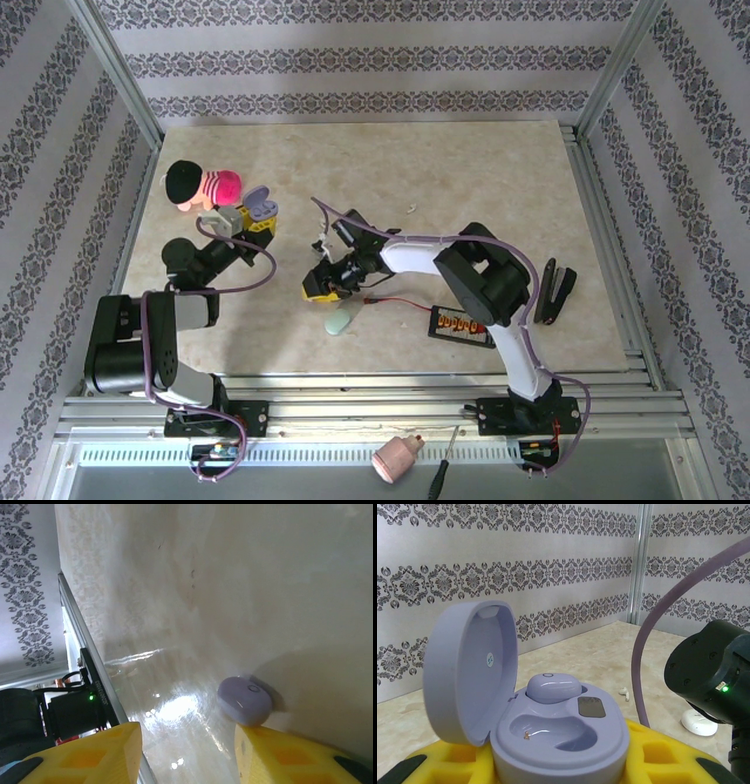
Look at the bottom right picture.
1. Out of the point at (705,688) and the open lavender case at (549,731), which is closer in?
The open lavender case at (549,731)
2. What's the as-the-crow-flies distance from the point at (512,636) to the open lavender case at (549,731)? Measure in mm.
45 millimeters
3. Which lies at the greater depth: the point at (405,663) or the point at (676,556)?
The point at (676,556)
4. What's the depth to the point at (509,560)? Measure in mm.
536 millimeters
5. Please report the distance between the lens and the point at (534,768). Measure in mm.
55 millimeters
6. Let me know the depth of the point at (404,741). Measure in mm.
340 millimeters
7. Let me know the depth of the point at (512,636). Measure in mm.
102 millimeters
